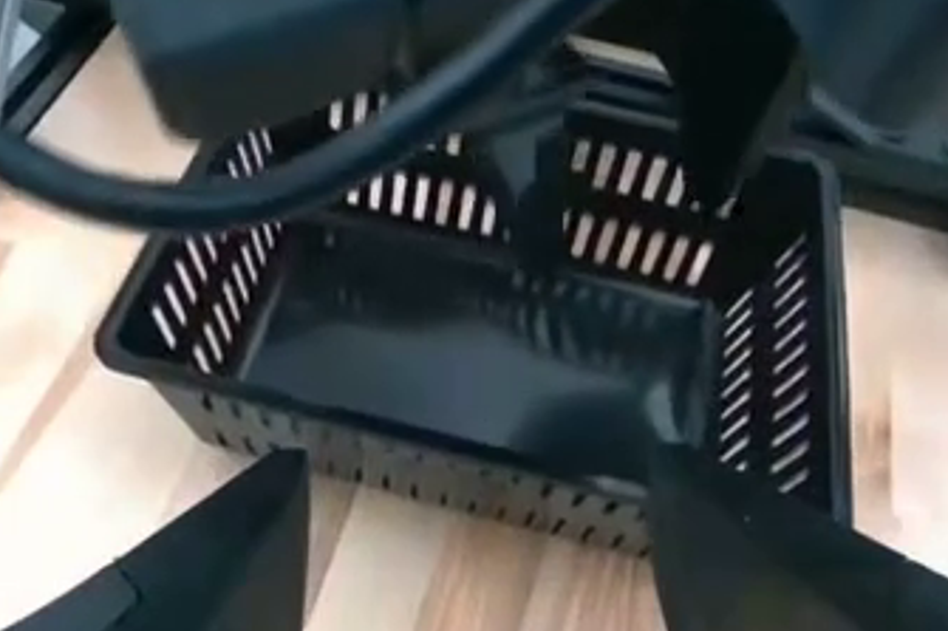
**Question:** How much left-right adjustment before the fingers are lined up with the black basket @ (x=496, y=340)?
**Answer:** 2.2 cm to the right

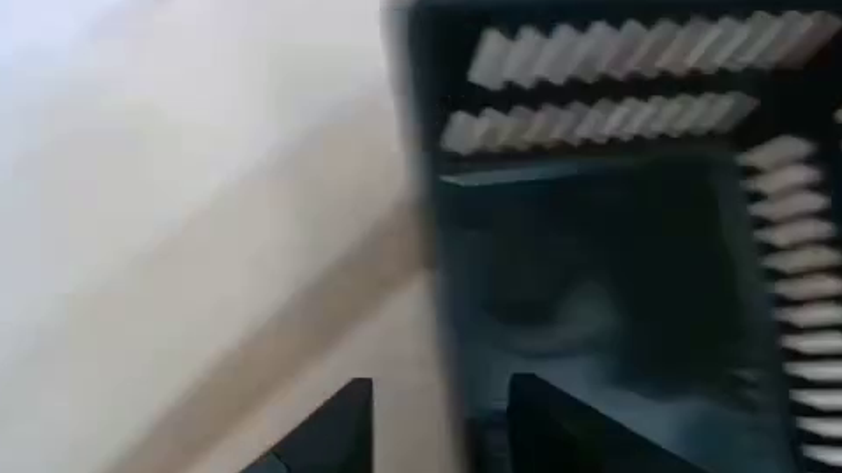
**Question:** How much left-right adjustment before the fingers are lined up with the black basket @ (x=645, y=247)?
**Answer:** 6.3 cm to the right

